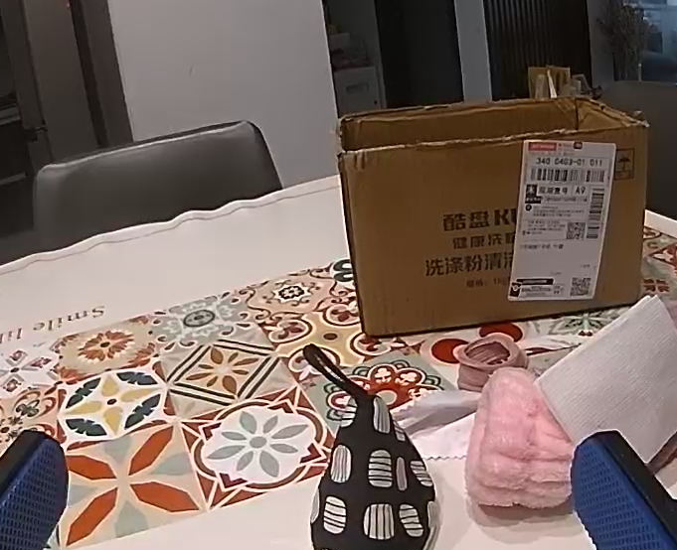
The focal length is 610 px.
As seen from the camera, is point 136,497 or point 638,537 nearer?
point 638,537

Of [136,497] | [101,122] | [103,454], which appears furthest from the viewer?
[101,122]

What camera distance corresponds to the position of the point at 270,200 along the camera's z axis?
0.855 metres

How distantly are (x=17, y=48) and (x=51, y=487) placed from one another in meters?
1.852

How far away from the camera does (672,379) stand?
0.279 metres

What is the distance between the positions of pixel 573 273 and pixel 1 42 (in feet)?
11.665

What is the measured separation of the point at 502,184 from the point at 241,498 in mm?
271

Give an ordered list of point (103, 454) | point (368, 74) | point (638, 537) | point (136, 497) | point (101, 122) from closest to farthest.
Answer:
point (638, 537)
point (136, 497)
point (103, 454)
point (101, 122)
point (368, 74)

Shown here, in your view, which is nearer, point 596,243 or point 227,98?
point 596,243

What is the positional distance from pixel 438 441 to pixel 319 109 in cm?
147.5

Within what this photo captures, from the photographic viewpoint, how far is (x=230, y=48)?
154.9 cm

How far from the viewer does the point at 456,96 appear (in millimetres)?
3129

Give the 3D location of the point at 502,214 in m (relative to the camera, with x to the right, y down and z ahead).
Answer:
(0.118, -0.043, 0.428)

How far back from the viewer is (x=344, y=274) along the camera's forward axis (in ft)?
1.949

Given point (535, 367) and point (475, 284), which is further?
point (475, 284)

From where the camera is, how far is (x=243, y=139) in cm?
88.8

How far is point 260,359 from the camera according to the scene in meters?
0.469

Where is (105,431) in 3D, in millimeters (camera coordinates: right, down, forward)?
(-163, 111, 400)

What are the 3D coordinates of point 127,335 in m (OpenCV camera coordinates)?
(-0.191, 0.055, 0.533)

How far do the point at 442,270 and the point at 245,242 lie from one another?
322 mm

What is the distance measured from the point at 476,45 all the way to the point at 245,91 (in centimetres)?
161.9

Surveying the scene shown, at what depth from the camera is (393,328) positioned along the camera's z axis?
469mm

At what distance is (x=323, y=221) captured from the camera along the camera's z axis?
737 mm
